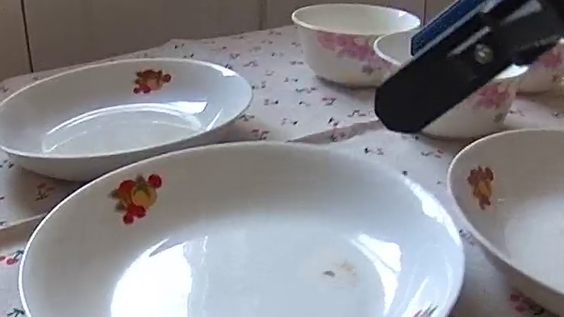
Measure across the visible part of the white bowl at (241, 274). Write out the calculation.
Actual span: about 16.7 cm
Edges: (19, 281), (463, 271)
Span in pixels = sqrt((463 - 19)^2 + (281 - 271)^2) = 444 px
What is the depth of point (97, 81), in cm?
45.1
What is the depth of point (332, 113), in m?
0.434
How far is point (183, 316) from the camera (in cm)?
24.0
